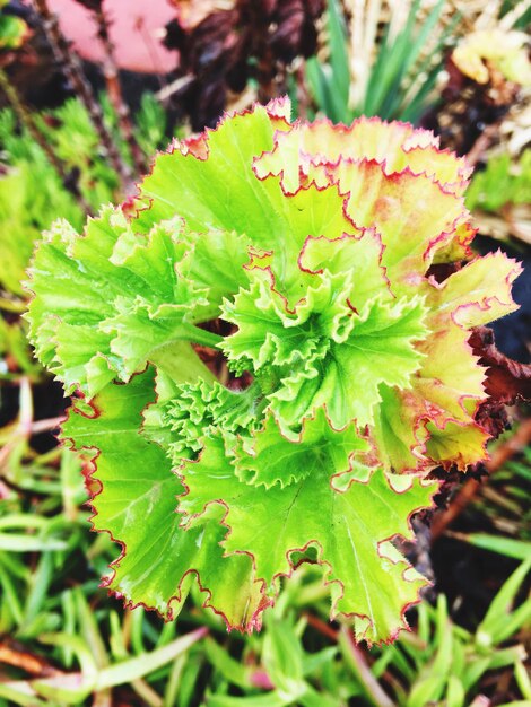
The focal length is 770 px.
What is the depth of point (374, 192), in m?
0.246
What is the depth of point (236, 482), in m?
0.239
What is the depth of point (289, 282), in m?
0.245
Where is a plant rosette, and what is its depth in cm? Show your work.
Pixel: (272, 361)
Opposite edges: (214, 610), (327, 122)
Size in pixels = √((327 - 214)² + (610 - 122)²) = 501 px
True size ≈ 15.7 cm
Distance from the camera = focal length · true size / size in pixels = 770 · 15.7 / 501 = 24.1 cm
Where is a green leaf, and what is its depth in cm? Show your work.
Pixel: (155, 515)
Opposite edges: (94, 400), (229, 623)
Size in pixels = √((229 - 94)² + (623 - 400)²) = 261 px
True size ≈ 8.7 cm
Distance from the camera = focal length · true size / size in pixels = 770 · 8.7 / 261 = 25.7 cm
